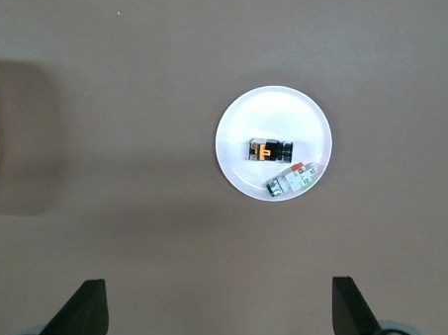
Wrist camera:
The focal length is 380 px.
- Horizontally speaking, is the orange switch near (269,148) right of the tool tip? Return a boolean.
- True
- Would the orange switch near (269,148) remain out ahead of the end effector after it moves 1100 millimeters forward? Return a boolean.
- False
